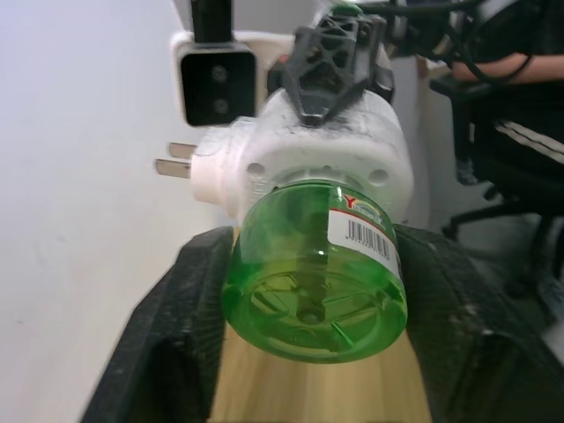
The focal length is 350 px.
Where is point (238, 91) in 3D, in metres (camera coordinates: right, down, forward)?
(-0.022, -0.060, 0.176)

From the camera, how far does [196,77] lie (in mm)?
166

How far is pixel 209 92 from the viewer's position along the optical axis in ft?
0.565

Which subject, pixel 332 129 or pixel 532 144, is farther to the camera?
pixel 532 144

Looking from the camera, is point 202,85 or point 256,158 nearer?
point 256,158

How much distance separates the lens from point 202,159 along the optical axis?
0.466ft

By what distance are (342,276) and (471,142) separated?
3.207ft

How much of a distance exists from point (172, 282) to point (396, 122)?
0.086m

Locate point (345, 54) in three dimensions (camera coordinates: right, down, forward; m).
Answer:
(0.021, -0.052, 0.115)

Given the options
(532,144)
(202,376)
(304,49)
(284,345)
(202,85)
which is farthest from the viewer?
(532,144)

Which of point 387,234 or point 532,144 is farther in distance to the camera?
point 532,144

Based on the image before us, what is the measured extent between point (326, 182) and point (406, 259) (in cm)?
2.7

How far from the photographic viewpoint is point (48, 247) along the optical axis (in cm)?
31.7

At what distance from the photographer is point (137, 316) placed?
6.2cm

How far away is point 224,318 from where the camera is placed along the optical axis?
82mm

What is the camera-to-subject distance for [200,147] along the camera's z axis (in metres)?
0.152

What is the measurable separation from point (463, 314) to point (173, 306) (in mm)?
52

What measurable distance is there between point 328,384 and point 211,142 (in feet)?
0.805

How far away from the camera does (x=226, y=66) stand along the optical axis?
0.546 feet

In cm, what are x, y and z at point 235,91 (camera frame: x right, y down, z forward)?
(-2.4, -6.0, 17.6)

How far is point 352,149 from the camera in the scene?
0.306 ft

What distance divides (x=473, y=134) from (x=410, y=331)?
0.962 metres

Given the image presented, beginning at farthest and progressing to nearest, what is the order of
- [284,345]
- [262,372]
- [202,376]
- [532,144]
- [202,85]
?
1. [532,144]
2. [262,372]
3. [202,85]
4. [284,345]
5. [202,376]
